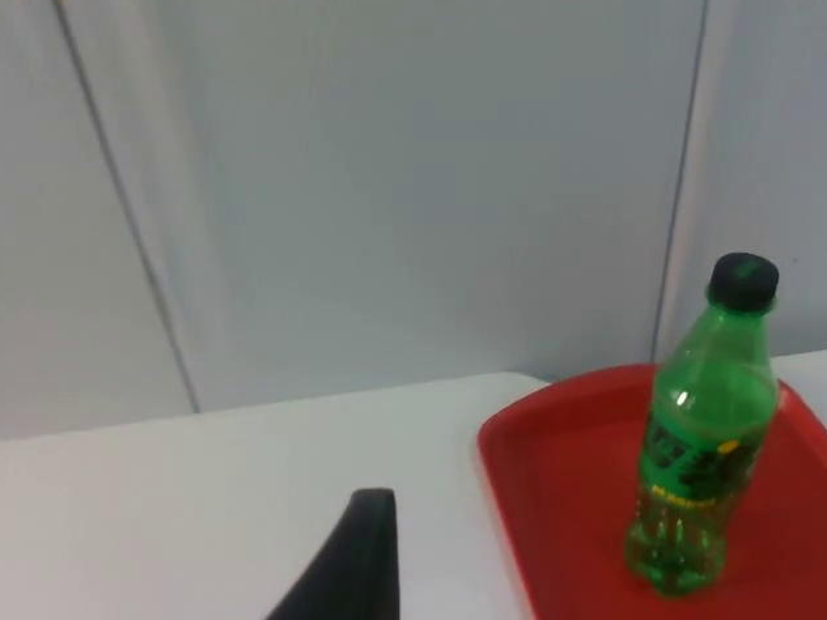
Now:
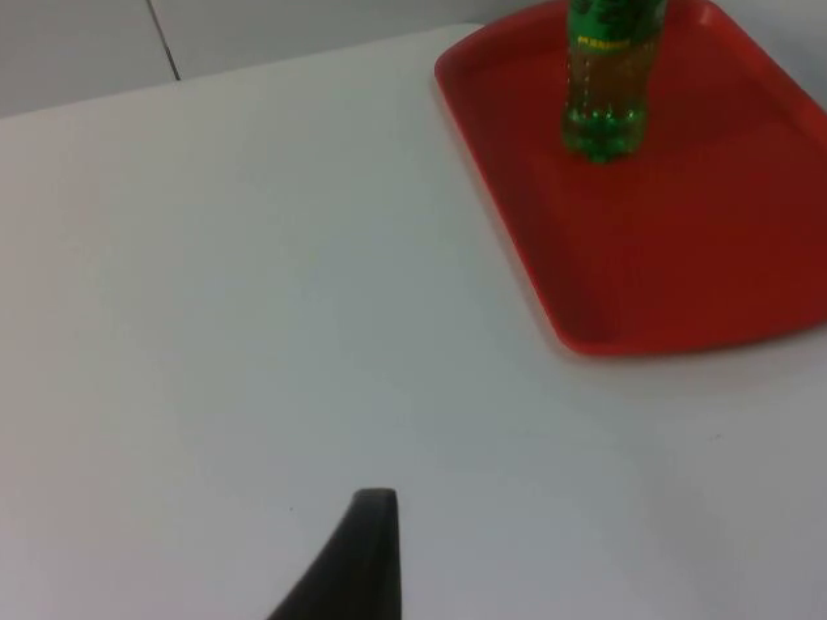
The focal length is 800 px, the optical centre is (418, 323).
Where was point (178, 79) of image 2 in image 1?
[196, 411]
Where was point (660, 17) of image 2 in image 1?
[751, 474]
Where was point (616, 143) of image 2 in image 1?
[691, 575]
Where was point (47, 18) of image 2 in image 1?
[59, 353]
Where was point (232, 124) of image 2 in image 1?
[245, 477]
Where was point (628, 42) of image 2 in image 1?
[713, 500]
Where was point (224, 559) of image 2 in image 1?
out of view
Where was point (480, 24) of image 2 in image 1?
[529, 371]
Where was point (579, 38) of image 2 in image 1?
[654, 487]
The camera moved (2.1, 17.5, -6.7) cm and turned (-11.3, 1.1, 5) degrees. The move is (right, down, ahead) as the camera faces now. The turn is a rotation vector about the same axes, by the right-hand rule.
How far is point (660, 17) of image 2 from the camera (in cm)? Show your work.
Same point in image 1: (751, 474)
Lens distortion: small
Without the rotation = (751, 474) rotated by (11.3, -1.1, -5) degrees = (733, 286)
Disparity in y = 286 - 17 = 269 px
Pixels from centre = 286 - 323 = -37 px
Depth = (focal length × move down - pixels from centre × move ahead) / disparity = (800 × 17.5 - (-37) × (-6.7)) / 269 = (14000 - 247.9) / 269 = 13752.1 / 269 = 51.1 cm
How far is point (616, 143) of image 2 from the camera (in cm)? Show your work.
Same point in image 1: (691, 575)
Lens distortion: small
Without the rotation = (691, 575) rotated by (11.3, -1.1, -5) degrees = (677, 386)
Disparity in y = 386 - 143 = 243 px
Pixels from centre = 386 - 323 = 63 px
Depth = (focal length × move down - pixels from centre × move ahead) / disparity = (800 × 17.5 - 63 × (-6.7)) / 243 = (14000 - (-422.1)) / 243 = 14422.1 / 243 = 59.4 cm
